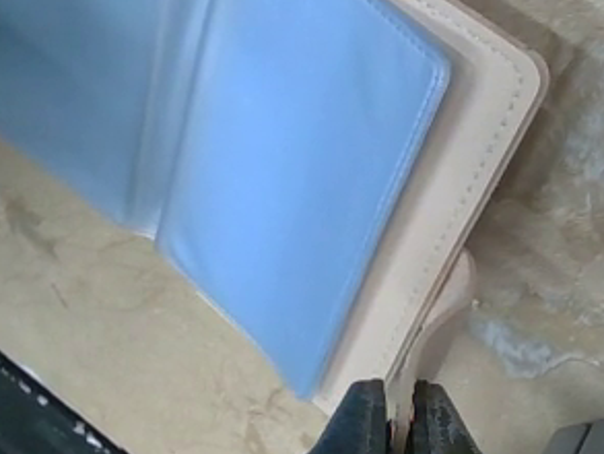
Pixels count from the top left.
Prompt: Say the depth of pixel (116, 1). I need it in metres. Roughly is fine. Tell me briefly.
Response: Pixel (116, 1) sits 0.19 metres from the camera.

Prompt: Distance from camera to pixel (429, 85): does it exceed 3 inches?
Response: Yes

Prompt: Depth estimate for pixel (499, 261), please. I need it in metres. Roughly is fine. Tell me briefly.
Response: In camera coordinates, pixel (499, 261) has a depth of 0.17 metres.

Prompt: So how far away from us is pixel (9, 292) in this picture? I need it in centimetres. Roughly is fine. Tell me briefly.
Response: Pixel (9, 292) lies at roughly 29 centimetres from the camera.

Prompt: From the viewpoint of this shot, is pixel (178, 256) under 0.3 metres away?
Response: Yes

